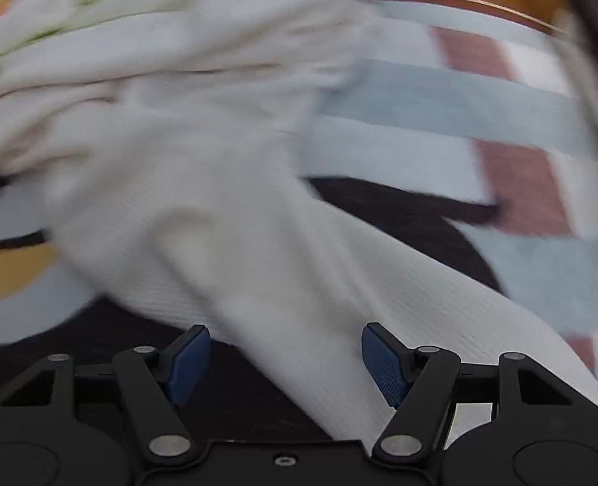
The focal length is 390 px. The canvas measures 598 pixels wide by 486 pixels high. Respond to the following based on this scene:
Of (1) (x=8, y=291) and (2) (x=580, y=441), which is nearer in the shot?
(2) (x=580, y=441)

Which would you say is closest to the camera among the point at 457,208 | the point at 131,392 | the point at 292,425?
the point at 131,392

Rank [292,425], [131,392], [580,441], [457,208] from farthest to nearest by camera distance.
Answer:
[457,208], [292,425], [131,392], [580,441]

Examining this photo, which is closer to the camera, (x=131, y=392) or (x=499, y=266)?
(x=131, y=392)

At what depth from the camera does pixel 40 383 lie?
7.4 cm

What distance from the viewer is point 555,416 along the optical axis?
0.058 m

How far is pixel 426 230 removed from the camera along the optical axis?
196mm

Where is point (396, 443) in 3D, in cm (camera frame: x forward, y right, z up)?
(5.7, 1.6, -3.3)

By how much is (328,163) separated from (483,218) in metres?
0.091

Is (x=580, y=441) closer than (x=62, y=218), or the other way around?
(x=580, y=441)

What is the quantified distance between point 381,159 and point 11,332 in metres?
0.229

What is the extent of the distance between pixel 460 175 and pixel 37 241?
246 mm

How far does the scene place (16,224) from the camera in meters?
0.190

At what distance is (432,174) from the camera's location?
0.209m

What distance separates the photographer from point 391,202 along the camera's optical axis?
0.201 m

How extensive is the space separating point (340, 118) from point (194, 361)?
164 millimetres

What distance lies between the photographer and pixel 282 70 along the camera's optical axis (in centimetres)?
22.7

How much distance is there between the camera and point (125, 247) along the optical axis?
174mm

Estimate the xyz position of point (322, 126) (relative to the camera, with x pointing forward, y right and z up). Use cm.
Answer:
(21.8, 1.4, 6.7)

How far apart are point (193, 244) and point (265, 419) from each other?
8.6 centimetres

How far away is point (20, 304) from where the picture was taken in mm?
174

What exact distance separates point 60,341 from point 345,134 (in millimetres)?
193

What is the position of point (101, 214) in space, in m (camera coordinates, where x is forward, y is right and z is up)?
(0.179, -0.099, 0.014)
